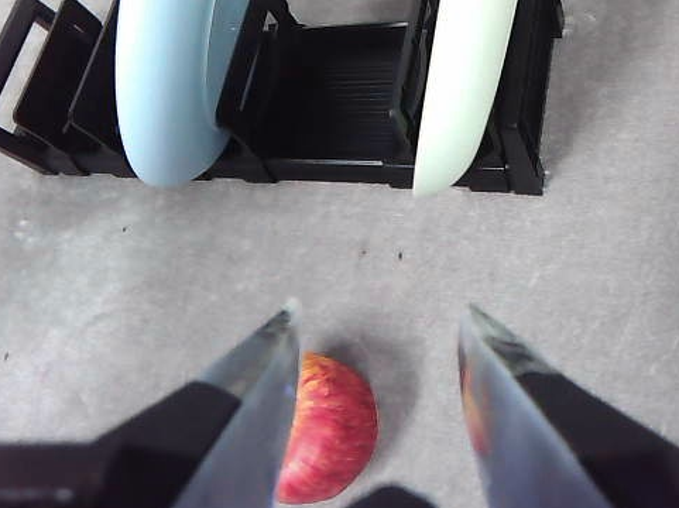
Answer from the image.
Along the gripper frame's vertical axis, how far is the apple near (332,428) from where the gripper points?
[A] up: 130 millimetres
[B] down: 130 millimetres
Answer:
B
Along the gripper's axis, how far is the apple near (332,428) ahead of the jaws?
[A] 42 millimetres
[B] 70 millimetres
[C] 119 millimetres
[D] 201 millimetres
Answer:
C
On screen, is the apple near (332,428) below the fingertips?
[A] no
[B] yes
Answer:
B
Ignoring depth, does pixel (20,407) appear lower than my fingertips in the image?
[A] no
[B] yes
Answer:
B
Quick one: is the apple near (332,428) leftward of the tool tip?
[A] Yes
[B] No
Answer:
A
